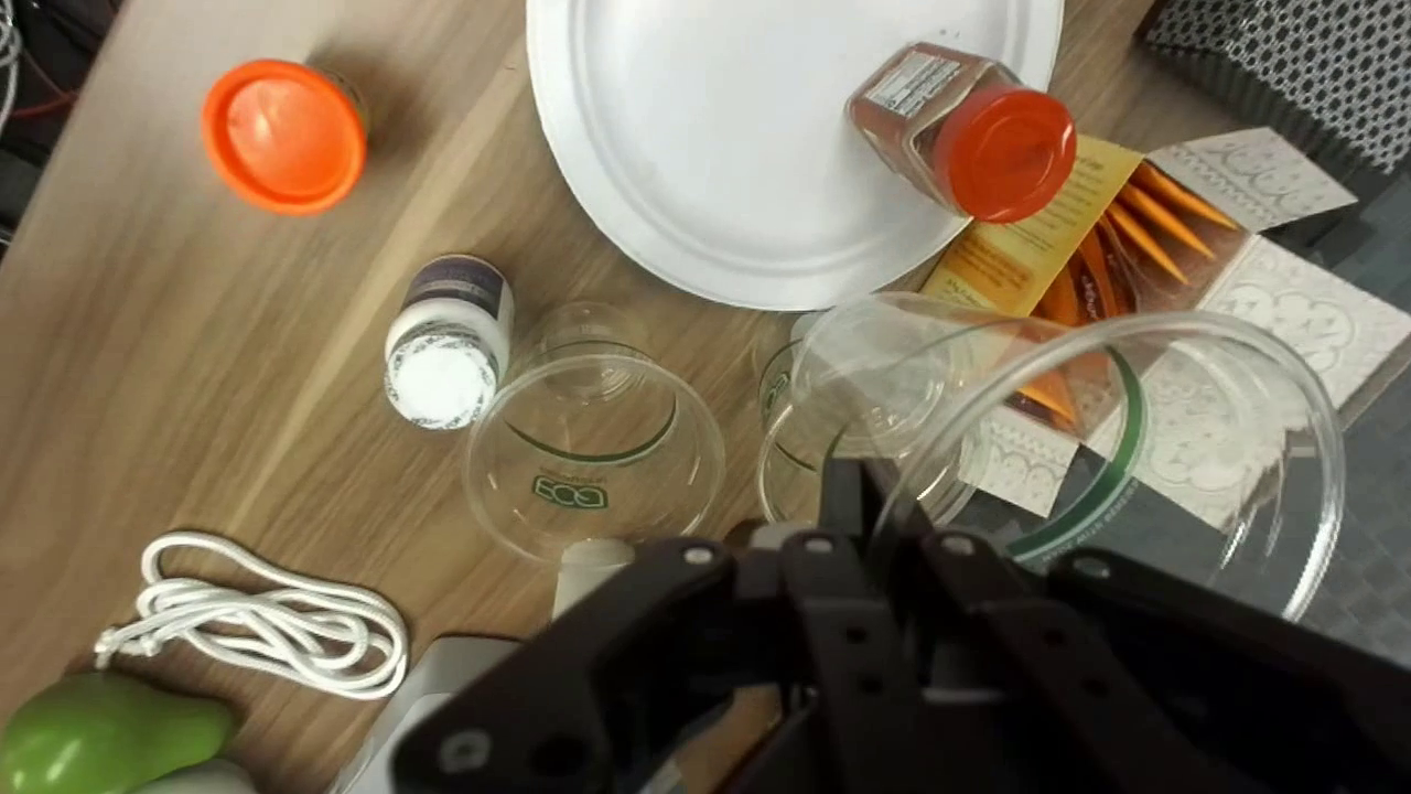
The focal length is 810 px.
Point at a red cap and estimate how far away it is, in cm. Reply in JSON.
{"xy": [1006, 141], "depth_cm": 26.3}
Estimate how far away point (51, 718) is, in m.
0.392
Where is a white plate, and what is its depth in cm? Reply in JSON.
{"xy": [728, 178], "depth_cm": 36.1}
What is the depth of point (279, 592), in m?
0.422
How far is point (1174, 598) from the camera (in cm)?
11.2
